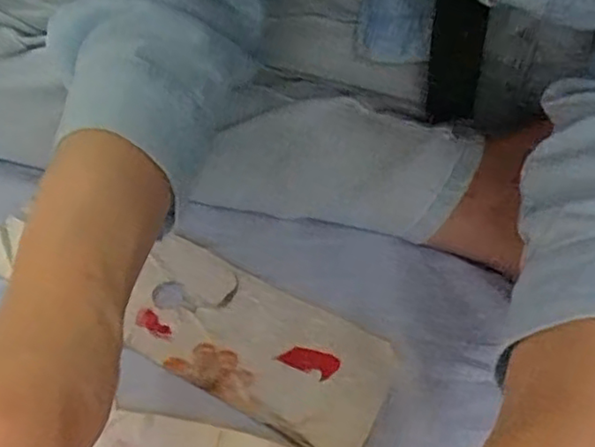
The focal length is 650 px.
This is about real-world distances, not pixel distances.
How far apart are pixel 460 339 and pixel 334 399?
0.090 m

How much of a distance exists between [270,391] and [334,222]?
0.411 ft

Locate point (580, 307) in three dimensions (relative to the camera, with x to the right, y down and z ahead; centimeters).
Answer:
(10.0, 3.0, 23.4)

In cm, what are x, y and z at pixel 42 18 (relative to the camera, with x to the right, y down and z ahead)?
(-14.6, -11.7, 37.5)

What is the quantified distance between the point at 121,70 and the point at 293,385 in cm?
18.9

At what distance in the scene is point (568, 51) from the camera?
41.2 centimetres

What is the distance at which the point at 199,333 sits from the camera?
1.216ft

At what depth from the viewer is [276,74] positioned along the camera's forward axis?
423 millimetres

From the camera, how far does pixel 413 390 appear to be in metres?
0.368

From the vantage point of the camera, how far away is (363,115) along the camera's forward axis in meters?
0.435

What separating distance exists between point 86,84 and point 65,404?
17.5 centimetres

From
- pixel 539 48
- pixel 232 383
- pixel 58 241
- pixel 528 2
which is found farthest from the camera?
pixel 539 48

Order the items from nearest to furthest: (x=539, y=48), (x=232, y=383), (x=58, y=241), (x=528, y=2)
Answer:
1. (x=58, y=241)
2. (x=528, y=2)
3. (x=232, y=383)
4. (x=539, y=48)

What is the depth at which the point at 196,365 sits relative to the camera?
35.9 centimetres

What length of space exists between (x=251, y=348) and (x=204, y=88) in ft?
0.486

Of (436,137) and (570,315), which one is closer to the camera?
(570,315)

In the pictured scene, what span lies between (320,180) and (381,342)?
11.3cm

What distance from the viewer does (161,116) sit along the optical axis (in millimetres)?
284

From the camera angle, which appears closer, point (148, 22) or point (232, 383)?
point (148, 22)

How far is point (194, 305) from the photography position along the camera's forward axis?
380mm

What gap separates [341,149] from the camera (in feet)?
1.418

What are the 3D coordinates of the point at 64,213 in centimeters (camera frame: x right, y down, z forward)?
(-8.1, -0.4, 22.4)

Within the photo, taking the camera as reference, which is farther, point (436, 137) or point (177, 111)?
point (436, 137)
